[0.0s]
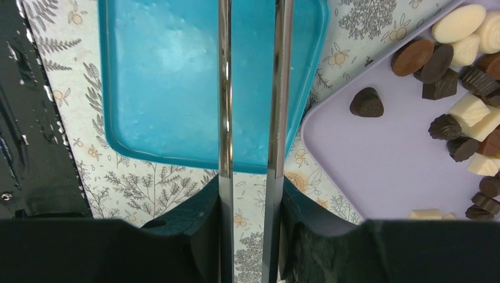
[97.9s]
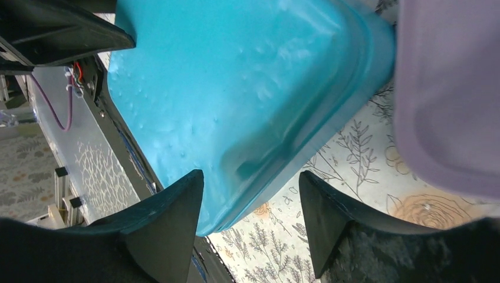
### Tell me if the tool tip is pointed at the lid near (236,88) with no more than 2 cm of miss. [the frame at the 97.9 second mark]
No

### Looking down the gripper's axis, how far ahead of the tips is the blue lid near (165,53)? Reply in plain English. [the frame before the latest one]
12.4 cm along the approach axis.

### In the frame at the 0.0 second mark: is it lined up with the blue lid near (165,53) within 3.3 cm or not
No

